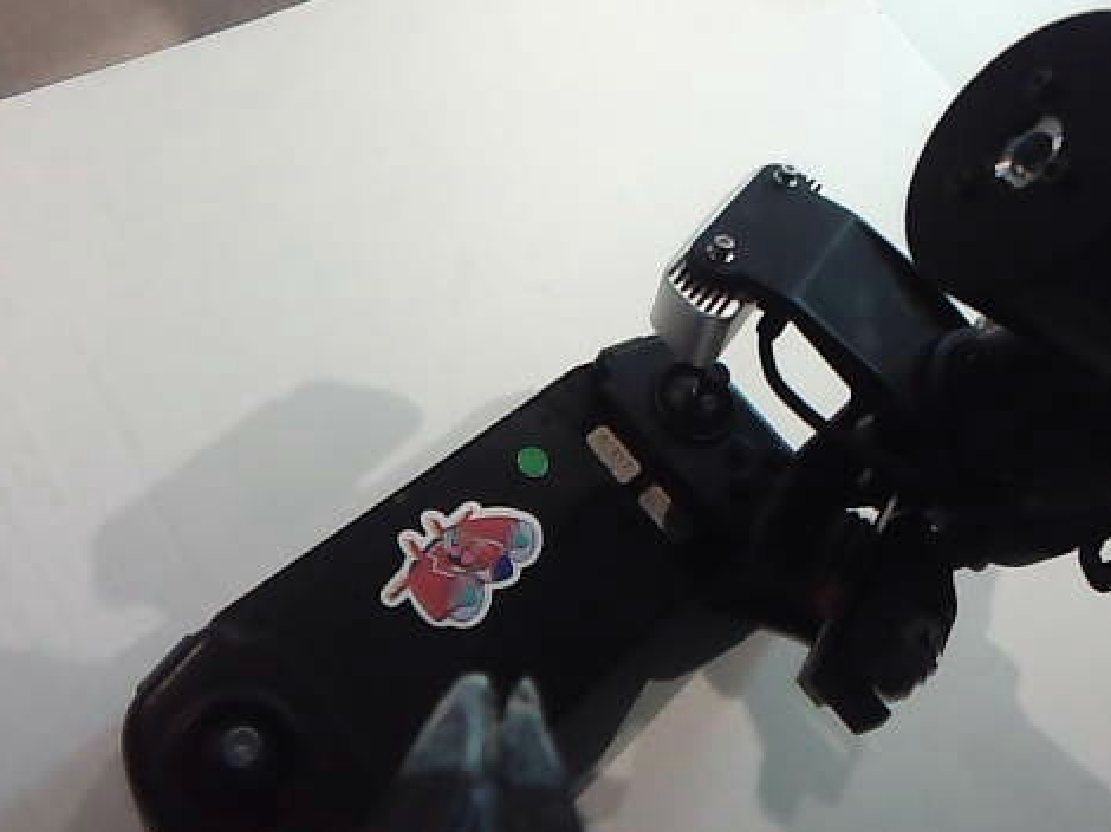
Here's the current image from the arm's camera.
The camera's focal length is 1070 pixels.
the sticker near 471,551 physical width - 3.7 centimetres.
